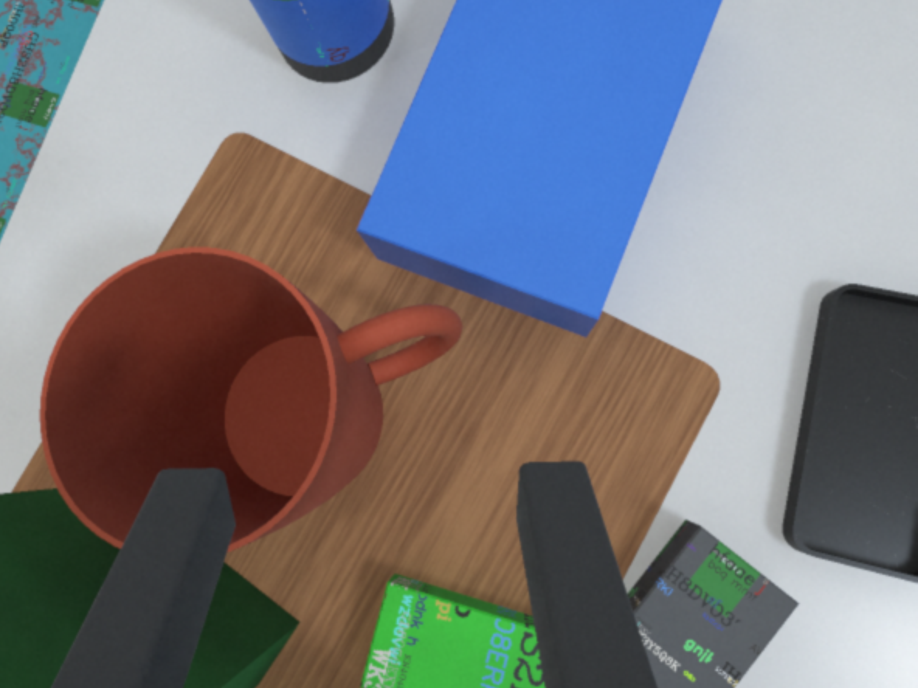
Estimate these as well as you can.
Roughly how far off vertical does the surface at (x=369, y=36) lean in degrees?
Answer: 0 deg.
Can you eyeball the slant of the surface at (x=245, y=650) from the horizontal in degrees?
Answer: 90 deg.
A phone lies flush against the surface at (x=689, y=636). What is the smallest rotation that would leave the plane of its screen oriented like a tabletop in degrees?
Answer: 0 deg.
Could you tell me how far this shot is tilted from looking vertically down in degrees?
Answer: 10 deg.
